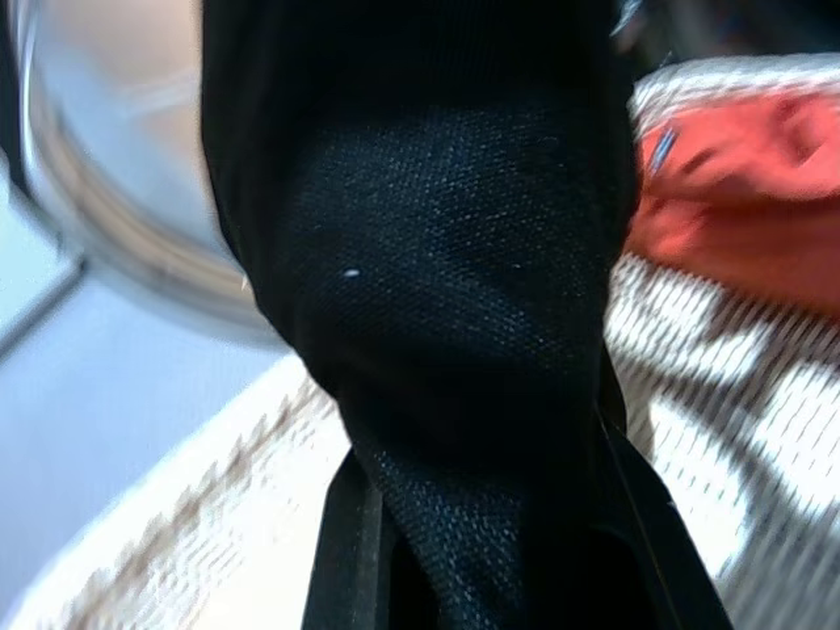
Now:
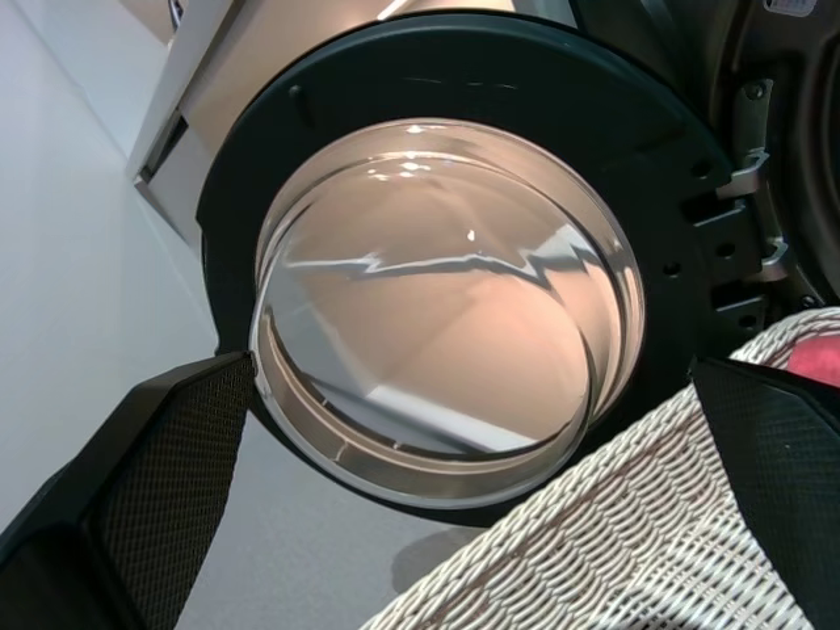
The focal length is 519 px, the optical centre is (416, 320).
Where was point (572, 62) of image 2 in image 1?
out of view
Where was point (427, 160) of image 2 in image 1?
out of view
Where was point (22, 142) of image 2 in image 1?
out of view
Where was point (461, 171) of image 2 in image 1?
out of view
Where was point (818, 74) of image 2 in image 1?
out of view
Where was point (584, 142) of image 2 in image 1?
out of view
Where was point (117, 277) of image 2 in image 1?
out of view
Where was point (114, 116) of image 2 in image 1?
out of view
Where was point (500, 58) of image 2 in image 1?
out of view
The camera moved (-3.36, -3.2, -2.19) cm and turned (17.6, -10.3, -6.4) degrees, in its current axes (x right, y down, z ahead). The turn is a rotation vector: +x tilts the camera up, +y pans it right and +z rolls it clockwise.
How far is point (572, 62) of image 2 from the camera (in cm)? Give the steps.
Match in image 1: out of view, so can't triangulate
Depth ≈ 28.1 cm
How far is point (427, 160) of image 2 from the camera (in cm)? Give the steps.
Match in image 1: out of view, so can't triangulate
Depth ≈ 31.2 cm
